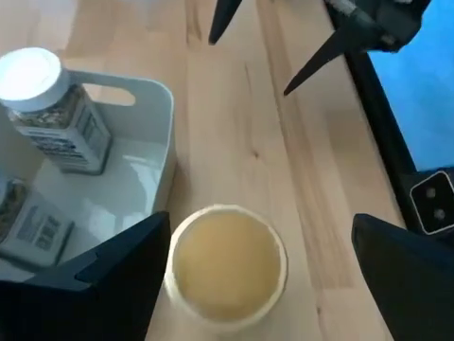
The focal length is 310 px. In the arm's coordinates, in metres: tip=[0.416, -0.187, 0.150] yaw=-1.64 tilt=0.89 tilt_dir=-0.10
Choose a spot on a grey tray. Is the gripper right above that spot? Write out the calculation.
Grey tray: pixel (140, 150)
Going straight down, the gripper lands at: (232, 298)
Error right in the image: about -0.089 m
Error up in the image: about 0.132 m
Image right, in the arm's axes = (cos(yaw), sin(yaw)) = (cos(-1.64), sin(-1.64)) = (-0.069, -0.998)
Image up, in the arm's axes = (-sin(yaw), cos(yaw)) = (0.998, -0.069)
Move = error right * image right + error up * image up = -0.089 * (-0.069, -0.998) + 0.132 * (0.998, -0.069) = (0.138, 0.080) m
Goal = tip + move = (0.416, -0.187) + (0.138, 0.080) = (0.554, -0.107) m
Distance to move = sqrt(0.138^2 + 0.080^2) = 0.160 m
Lined up (within 0.02 m)? 0.160 >= 0.02, so no
